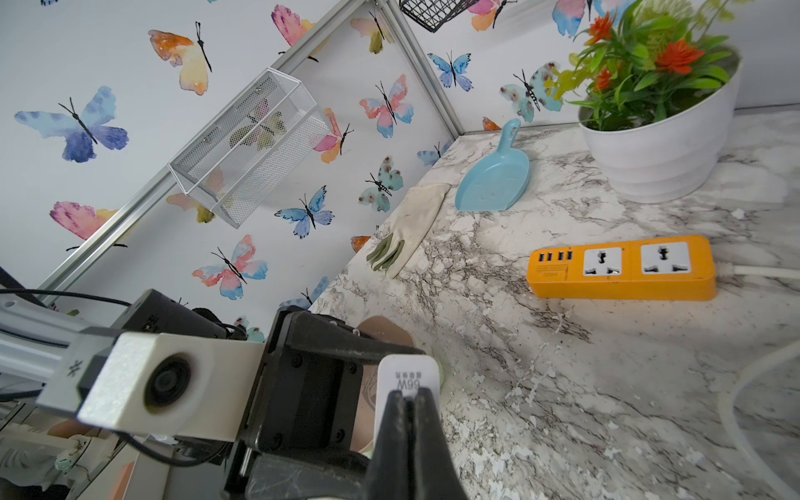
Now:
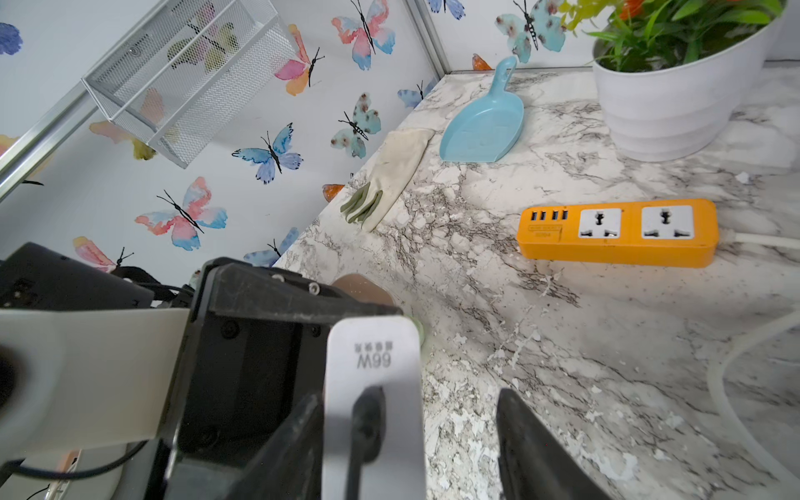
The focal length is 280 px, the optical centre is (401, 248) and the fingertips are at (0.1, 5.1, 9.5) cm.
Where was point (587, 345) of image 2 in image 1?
[601, 380]
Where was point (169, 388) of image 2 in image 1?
[247, 402]
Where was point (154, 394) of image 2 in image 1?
[236, 406]
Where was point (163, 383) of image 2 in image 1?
[243, 398]
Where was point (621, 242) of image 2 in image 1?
[623, 278]
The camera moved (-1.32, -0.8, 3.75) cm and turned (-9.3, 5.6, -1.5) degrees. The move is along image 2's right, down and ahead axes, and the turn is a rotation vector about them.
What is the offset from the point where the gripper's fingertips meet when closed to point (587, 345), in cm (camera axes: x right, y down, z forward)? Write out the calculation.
Same point in image 1: (601, 380)
Lens distortion: small
Corrected for the turn = (601, 380) rotated by (9.3, -5.6, 1.5) degrees = (550, 326)
Disparity in x = 550 - 587 = -37 px
Pixels from centre = 550 - 401 = 149 px
Depth = (focal length · move right - pixels from centre · move ahead) / disparity = (280 · (-1.32) - 149 · 3.75) / (-37) = (-369.6 - 558.75) / (-37) = -928.35 / (-37) = 25.1 cm
Right of the camera ≈ 16.6 cm
Down from the camera ≈ 8.1 cm
Offset = (right, down, depth) - fingertips = (16.6, 8.1, 25.1) - (0.1, 5.1, 9.5) = (16.5, 3.0, 15.6) cm
Would closing now pinch that exact spot? no
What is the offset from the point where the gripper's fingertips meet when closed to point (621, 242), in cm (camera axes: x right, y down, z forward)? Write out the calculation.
Same point in image 1: (623, 278)
Lens distortion: small
Corrected for the turn = (623, 278) rotated by (9.3, -5.6, 1.5) degrees = (580, 237)
Disparity in x = 580 - 621 = -41 px
Pixels from centre = 580 - 401 = 179 px
Depth = (focal length · move right - pixels from centre · move ahead) / disparity = (280 · (-1.32) - 179 · 3.75) / (-41) = (-369.6 - 671.25) / (-41) = -1040.85 / (-41) = 25.4 cm
Right of the camera = (x - centre x) · depth / focal length = (621 - 401) · 25.4 / 280 = 20.0 cm
Down from the camera = (y - centre y) · depth / focal length = (242 - 248) · 25.4 / 280 = -0.5 cm
Offset = (right, down, depth) - fingertips = (20.0, -0.5, 25.4) - (0.1, 5.1, 9.5) = (19.9, -5.6, 15.9) cm
Would closing now pinch that exact spot? no
